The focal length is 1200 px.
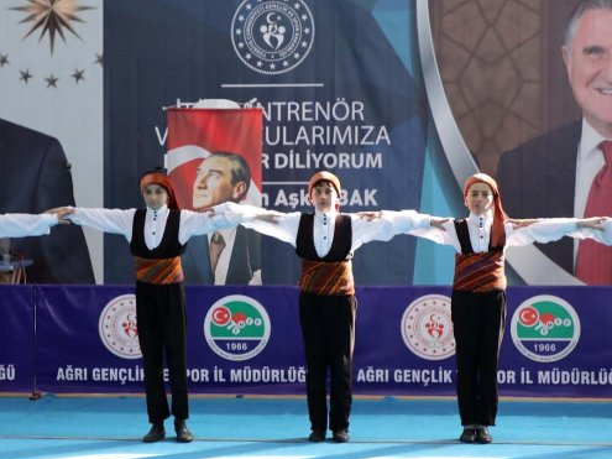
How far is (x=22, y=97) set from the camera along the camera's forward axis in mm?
9812

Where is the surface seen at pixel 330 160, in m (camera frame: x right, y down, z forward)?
(0.20, -0.57, 9.85)

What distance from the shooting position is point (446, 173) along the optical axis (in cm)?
987

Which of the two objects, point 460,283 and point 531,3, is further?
point 531,3

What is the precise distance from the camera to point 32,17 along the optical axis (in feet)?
32.0

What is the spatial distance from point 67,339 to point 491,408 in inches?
119

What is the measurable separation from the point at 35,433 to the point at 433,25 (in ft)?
14.9

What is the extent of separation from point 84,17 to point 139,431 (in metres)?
3.67

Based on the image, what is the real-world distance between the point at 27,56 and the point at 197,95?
145 centimetres

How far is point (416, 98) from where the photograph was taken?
9824 millimetres

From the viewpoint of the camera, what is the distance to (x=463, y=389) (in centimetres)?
771

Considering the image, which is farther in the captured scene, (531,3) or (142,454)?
(531,3)

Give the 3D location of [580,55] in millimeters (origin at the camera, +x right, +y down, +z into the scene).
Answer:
(2189, -1400, 9782)

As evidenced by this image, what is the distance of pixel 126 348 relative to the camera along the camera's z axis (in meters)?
8.59

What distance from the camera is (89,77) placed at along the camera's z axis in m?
9.80

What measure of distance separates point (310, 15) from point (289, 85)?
0.60 metres

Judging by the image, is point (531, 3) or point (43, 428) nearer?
point (43, 428)

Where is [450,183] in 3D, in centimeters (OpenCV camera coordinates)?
(117, -37, 987)

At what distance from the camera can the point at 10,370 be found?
8603mm

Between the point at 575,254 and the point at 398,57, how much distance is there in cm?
212

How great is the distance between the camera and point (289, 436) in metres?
7.81
